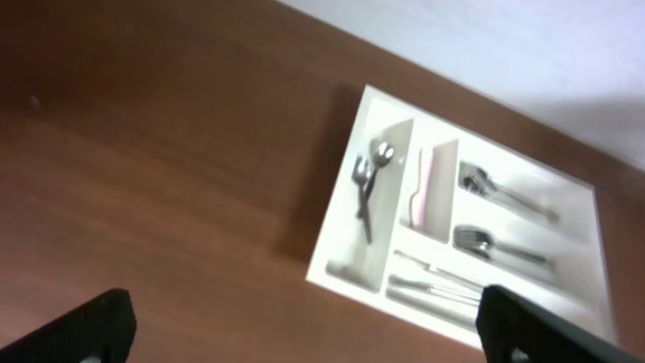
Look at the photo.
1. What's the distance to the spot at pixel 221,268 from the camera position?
Approx. 43.4 cm.
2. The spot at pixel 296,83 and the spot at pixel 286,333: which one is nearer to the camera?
The spot at pixel 286,333.
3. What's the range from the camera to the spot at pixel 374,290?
Approx. 43.3 cm.
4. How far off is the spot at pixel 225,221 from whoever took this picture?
Approx. 46.2 cm.
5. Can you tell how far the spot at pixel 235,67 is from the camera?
Approx. 58.4 cm.
